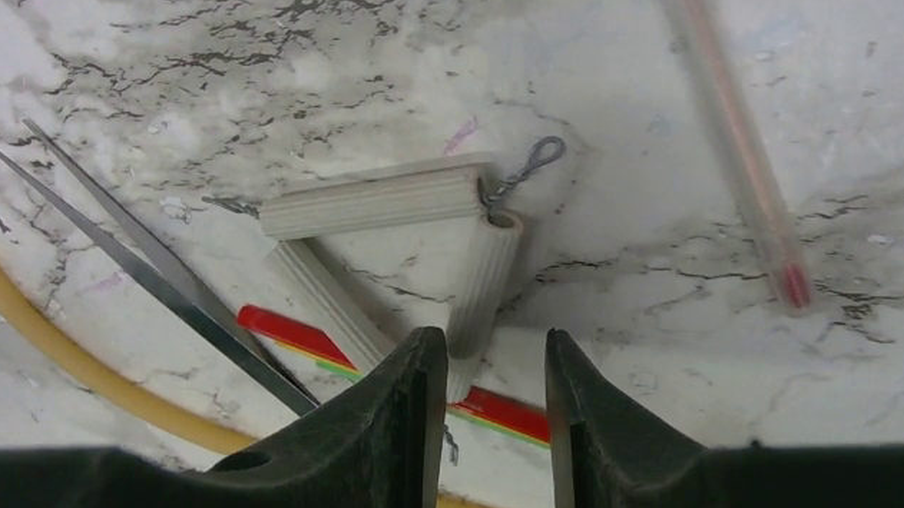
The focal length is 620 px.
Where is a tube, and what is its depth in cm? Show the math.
Pixel: (421, 196)
Edge pixels: (368, 180), (375, 227)
Apparent span = √((375 - 368)² + (227 - 180)²) = 48 px
True span ≈ 1.1 cm
Distance = focal length × true span / apparent span = 620 × 1.1 / 48 = 14.2 cm
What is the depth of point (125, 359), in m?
0.197
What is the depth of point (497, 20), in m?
0.122
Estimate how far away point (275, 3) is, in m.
0.129
